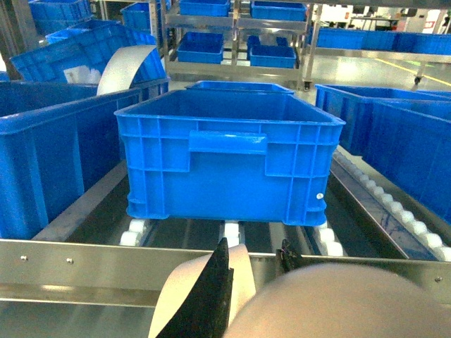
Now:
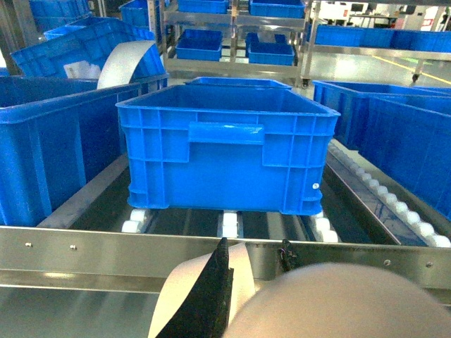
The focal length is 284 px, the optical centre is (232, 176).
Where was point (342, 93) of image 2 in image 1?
[345, 97]
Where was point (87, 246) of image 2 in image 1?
[84, 259]
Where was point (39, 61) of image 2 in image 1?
[39, 66]
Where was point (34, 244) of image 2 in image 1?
[29, 257]
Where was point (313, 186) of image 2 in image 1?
[317, 197]
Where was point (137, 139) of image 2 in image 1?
[136, 148]
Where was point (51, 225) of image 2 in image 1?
[47, 238]
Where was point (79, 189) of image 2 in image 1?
[76, 199]
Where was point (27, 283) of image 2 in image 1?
[22, 296]
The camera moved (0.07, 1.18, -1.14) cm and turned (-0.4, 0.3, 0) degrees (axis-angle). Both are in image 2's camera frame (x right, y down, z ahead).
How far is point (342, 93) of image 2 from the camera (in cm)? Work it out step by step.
Match in image 1: (345, 97)
Lens distortion: small
Without the rotation = (345, 97) rotated by (0.4, -0.3, 0) degrees = (344, 95)
Shift in x = 344 - 342 = 2 px, too small to triangulate
Depth by eye ≈ 91.1 cm
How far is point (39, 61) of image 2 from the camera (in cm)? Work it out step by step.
Match in image 1: (39, 66)
Lens distortion: small
Without the rotation = (39, 66) rotated by (0.4, -0.3, 0) degrees = (36, 63)
Shift in x = 36 - 39 = -3 px, too small to triangulate
Depth by eye ≈ 76.2 cm
